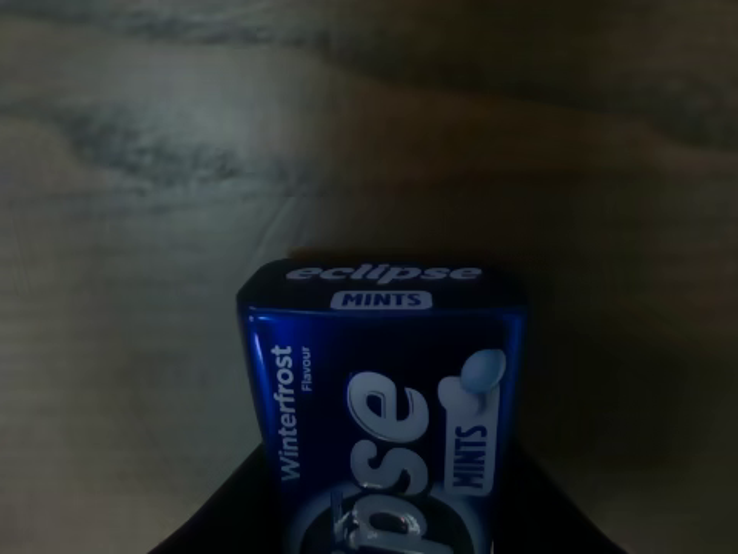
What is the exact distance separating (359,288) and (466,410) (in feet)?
0.074

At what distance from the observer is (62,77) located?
3.37 inches

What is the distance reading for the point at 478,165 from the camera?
0.085m

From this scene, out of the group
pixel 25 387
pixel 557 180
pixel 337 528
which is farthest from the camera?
pixel 25 387

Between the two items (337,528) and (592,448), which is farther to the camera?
(592,448)

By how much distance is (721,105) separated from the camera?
7.9 cm

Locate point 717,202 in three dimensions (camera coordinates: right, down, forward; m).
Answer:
(0.061, -0.013, 0.083)

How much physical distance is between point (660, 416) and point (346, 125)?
8.3 centimetres

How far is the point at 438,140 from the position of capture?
0.275 feet

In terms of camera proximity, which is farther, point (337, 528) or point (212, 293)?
point (212, 293)

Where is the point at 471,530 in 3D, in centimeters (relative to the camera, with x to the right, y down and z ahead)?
(1.3, 3.1, 6.1)

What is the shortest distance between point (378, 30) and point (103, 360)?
0.080 meters

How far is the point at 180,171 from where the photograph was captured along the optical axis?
0.089 m

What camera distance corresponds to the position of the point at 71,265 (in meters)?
0.096

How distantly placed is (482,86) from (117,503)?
4.50 inches

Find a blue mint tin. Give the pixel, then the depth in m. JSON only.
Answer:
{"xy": [391, 408], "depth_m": 0.069}

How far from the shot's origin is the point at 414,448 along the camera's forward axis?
0.071 metres

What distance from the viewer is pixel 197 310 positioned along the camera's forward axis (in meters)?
0.097
